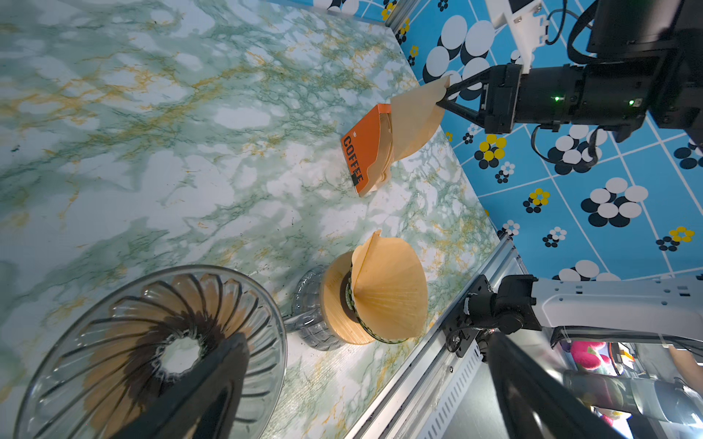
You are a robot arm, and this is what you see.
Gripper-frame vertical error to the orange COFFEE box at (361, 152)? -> Down 3.6 centimetres
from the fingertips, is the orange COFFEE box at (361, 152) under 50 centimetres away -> Yes
